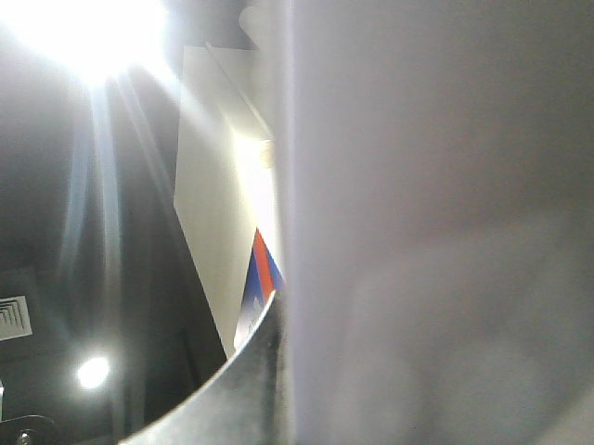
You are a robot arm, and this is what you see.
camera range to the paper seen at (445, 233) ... 2.7in
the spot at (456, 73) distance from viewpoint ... 2.5in
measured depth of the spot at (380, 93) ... 2.3in
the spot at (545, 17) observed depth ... 2.7in
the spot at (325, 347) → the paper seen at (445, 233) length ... 1.0in
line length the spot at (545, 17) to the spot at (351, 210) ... 1.6in
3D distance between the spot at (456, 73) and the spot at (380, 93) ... 0.5in
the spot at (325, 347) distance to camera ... 2.8in
